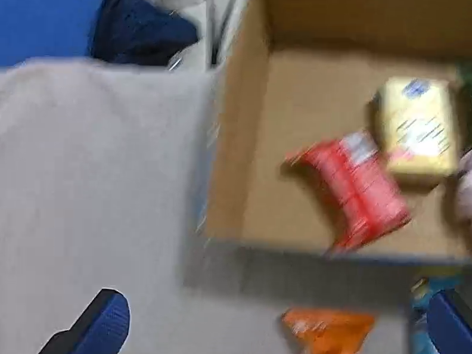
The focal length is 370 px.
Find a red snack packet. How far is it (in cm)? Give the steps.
Pixel: (348, 165)
Endpoints: (323, 141), (376, 238)
Apparent size = √((376 − 323)² + (238 − 141)²) = 111 px
Physical size ≈ 9.4 cm
Distance from the camera = focal length × physical size / apparent size = 370 × 9.4 / 111 = 31.3 cm
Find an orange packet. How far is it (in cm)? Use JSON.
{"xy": [331, 337], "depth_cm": 27.7}
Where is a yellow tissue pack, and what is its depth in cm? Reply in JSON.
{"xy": [414, 108], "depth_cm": 30.9}
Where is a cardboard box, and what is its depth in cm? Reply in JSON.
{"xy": [318, 44], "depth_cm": 38.6}
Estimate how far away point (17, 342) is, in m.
0.281
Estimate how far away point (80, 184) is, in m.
0.342
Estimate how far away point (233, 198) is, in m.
0.289
